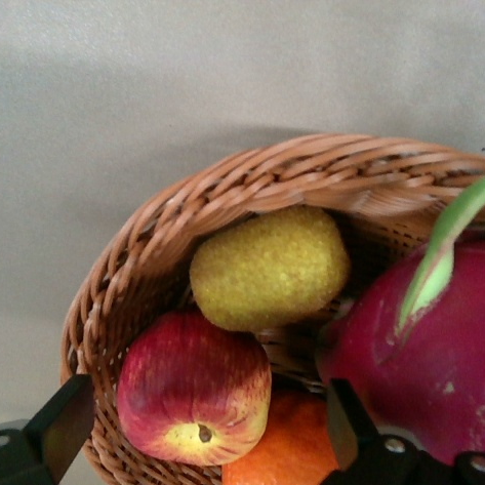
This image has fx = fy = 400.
Which side edge of the image is the apple near (x=194, y=388) not nearer to than the orange near (x=289, y=458), left or right? right
If the apple near (x=194, y=388) is going to bump into the orange near (x=289, y=458) by moving sideways, it has to move which way in the picture, right or left? right
